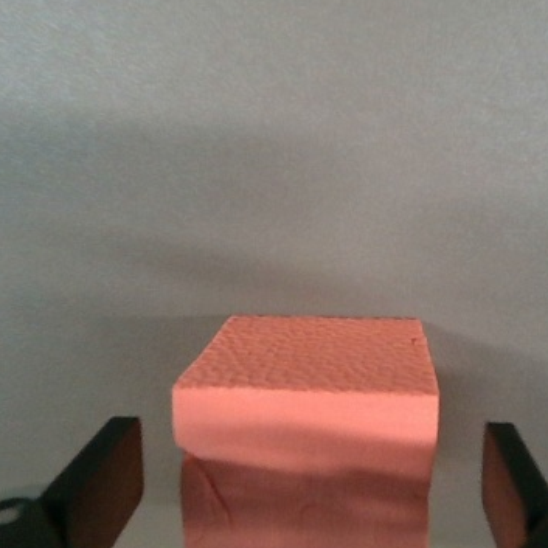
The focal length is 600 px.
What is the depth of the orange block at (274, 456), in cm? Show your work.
Actual size ≈ 5.4 cm
Endpoints: (185, 456), (433, 456)
Size in pixels = 433 − 185 = 248 px
Depth = focal length × actual size ÷ size in pixels = 600 × 5.4 ÷ 248 = 13.1 cm
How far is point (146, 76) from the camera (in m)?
0.17
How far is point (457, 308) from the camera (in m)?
0.18
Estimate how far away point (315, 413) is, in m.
0.13
